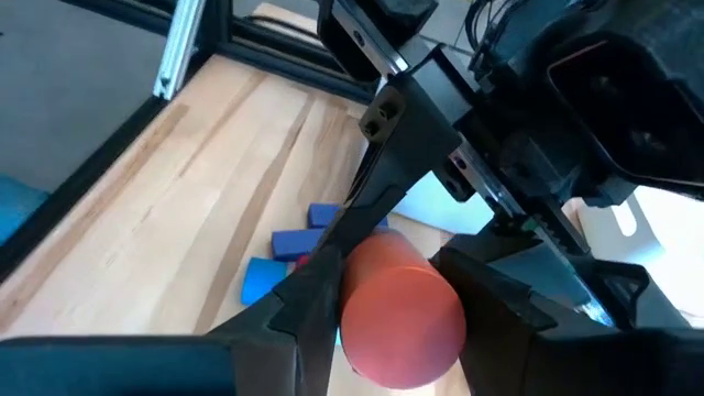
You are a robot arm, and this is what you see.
Input: With the spot at (x=185, y=290) as zero, what's the depth of the spot at (x=319, y=67)?
Output: About 8.5 inches further away.
Input: Find the real distance, not the image one, between the spot at (x=429, y=266) and the spot at (x=578, y=217).
Output: 18.5 inches
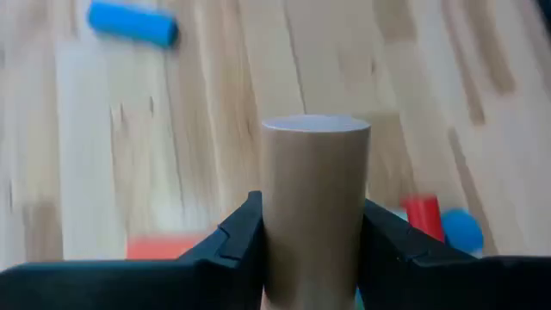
Input: Find the real distance, not the image one, between the spot at (x=467, y=23) and the spot at (x=498, y=46).
Output: 1.5 inches
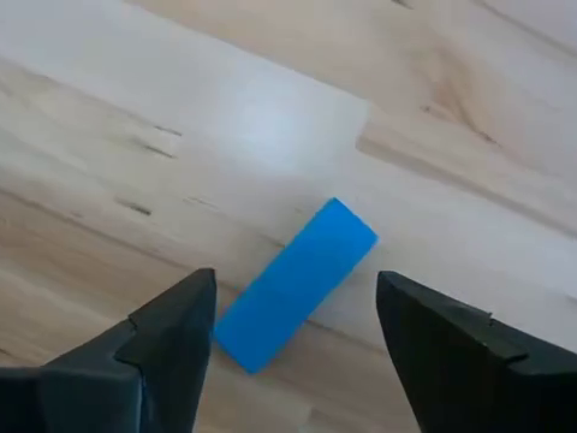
Input: Find the real distance, not the image one, between the spot at (x=321, y=147) and the spot at (x=275, y=90).
Output: 1.3 inches
